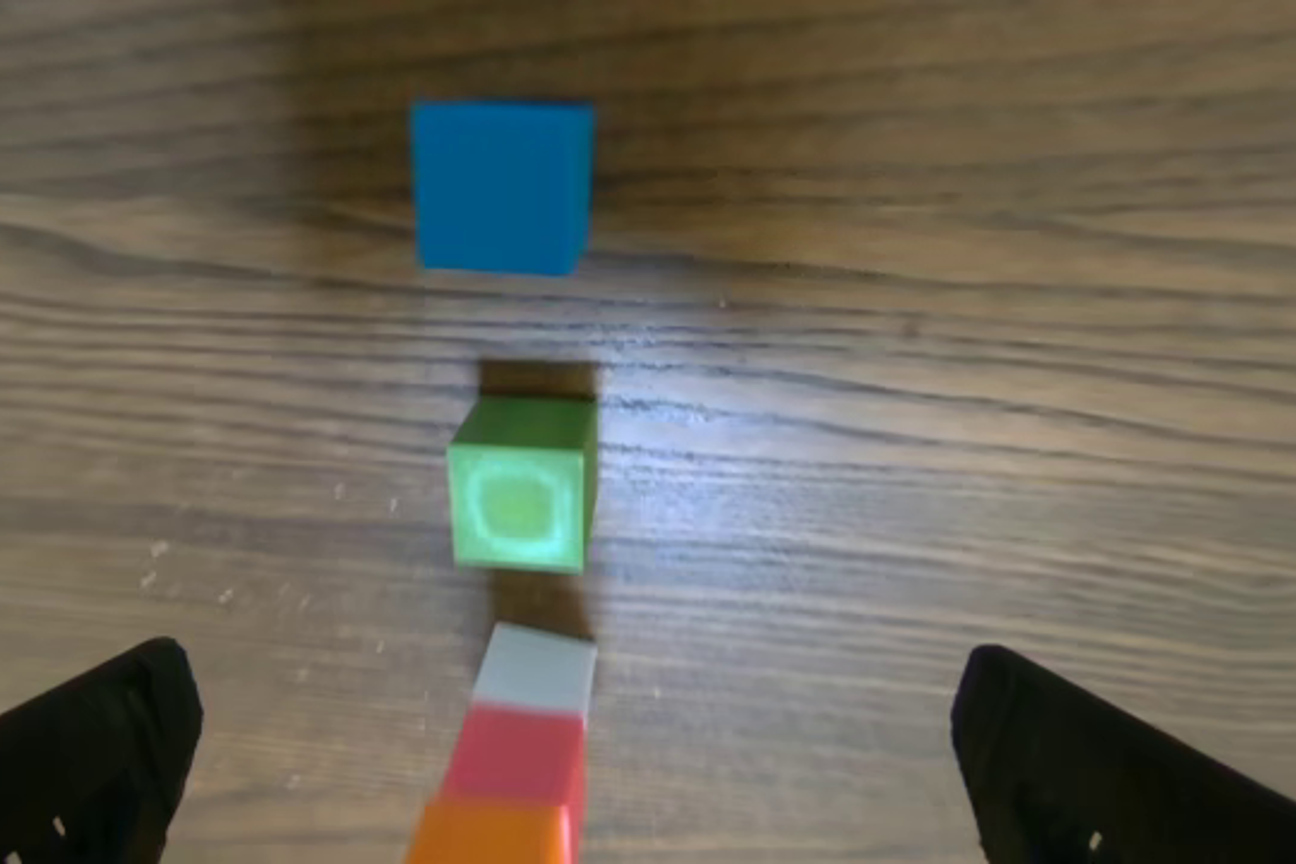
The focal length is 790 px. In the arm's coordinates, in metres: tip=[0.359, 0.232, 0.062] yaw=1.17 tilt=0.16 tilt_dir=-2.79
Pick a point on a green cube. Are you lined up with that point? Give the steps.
Green cube: pixel (526, 440)
Going straight down, the gripper lands at: (622, 451)
Offset right in the picture ~ -0.017 m
Offset up in the picture ~ 0.010 m
Picture right, in the arm's axes = (cos(yaw), sin(yaw)) = (cos(1.17), sin(1.17)) = (0.390, 0.921)
Picture up, in the arm's axes = (-sin(yaw), cos(yaw)) = (-0.921, 0.390)
Move = offset right * picture right + offset up * picture up = -0.017 * (0.390, 0.921) + 0.010 * (-0.921, 0.390) = (-0.016, -0.012) m
Goal = tip + move = (0.359, 0.232) + (-0.016, -0.012) = (0.343, 0.220) m
Distance to move = sqrt((-0.016)**2 + (-0.012)**2) = 0.02000 m
Lined up (within 0.02 m)? 0.02000 >= 0.02, so no
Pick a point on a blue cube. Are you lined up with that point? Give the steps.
Blue cube: pixel (500, 152)
Going straight down, the gripper lands at: (622, 451)
Offset right in the picture ~ -0.021 m
Offset up in the picture ~ 0.062 m
Picture right, in the arm's axes = (cos(yaw), sin(yaw)) = (cos(1.17), sin(1.17)) = (0.390, 0.921)
Picture up, in the arm's axes = (-sin(yaw), cos(yaw)) = (-0.921, 0.390)
Move = offset right * picture right + offset up * picture up = -0.021 * (0.390, 0.921) + 0.062 * (-0.921, 0.390) = (-0.065, 0.005) m
Goal = tip + move = (0.359, 0.232) + (-0.065, 0.005) = (0.294, 0.237) m
Distance to move = sqrt((-0.065)**2 + 0.005**2) = 0.065 m
Lined up (within 0.02 m)? 0.065 >= 0.02, so no
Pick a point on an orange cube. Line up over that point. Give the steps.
Orange cube: pixel (469, 819)
Going straight down, the gripper lands at: (622, 451)
Offset right in the picture ~ -0.022 m
Offset up in the picture ~ -0.053 m
Picture right, in the arm's axes = (cos(yaw), sin(yaw)) = (cos(1.17), sin(1.17)) = (0.390, 0.921)
Picture up, in the arm's axes = (-sin(yaw), cos(yaw)) = (-0.921, 0.390)
Move = offset right * picture right + offset up * picture up = -0.022 * (0.390, 0.921) + (-0.053) * (-0.921, 0.390) = (0.040, -0.041) m
Goal = tip + move = (0.359, 0.232) + (0.040, -0.041) = (0.399, 0.191) m
Distance to move = sqrt(0.040**2 + (-0.041)**2) = 0.057 m
Lined up before moving (within 0.02 m)? 0.057 >= 0.02, so no
